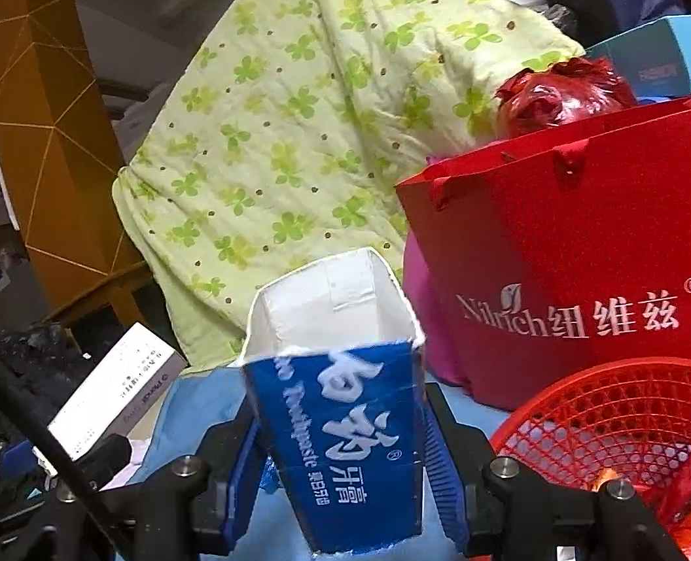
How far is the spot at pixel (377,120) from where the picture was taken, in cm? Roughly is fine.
90 centimeters
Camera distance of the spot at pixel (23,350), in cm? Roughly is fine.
98 centimeters
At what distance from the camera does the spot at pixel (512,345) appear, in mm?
397 millimeters
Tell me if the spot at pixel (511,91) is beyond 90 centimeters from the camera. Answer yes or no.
No
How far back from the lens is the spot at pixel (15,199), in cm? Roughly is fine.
111 centimeters
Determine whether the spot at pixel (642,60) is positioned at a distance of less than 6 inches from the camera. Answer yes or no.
No
